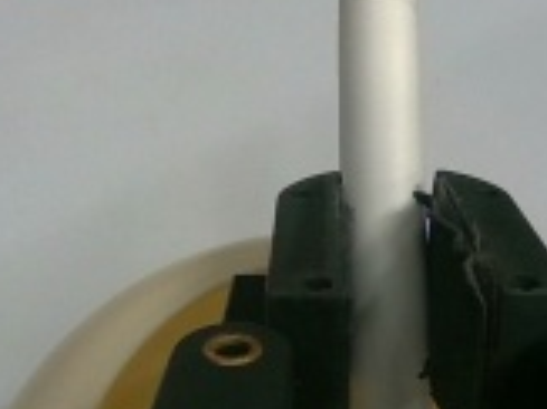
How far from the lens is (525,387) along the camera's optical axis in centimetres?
6.8

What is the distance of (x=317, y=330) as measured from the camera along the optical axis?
2.79 inches

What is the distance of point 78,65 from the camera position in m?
0.28

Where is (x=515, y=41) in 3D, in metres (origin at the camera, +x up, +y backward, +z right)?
(0.081, -0.358, 0.121)

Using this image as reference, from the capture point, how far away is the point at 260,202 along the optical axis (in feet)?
0.83

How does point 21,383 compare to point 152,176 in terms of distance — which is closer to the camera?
point 21,383

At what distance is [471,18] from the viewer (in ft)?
1.20

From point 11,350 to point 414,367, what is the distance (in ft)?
0.47

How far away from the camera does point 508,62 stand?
1.130 feet

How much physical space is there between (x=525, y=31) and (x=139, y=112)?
8.22 inches

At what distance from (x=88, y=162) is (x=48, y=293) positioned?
54 mm

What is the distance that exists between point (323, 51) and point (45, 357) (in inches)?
7.17

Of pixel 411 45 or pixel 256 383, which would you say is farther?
pixel 411 45

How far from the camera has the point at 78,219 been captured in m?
0.23

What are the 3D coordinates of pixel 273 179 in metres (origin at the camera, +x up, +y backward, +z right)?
(0.009, -0.261, 0.000)

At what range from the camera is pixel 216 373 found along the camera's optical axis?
0.07 m

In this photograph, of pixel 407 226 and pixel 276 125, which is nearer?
pixel 407 226

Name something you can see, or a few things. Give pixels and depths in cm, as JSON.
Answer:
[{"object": "white marker", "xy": [380, 125], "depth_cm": 9.4}]
